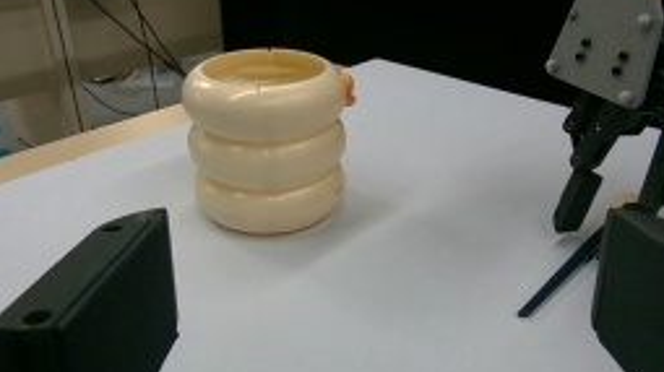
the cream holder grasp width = 0.098 m
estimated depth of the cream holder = 0.320 m
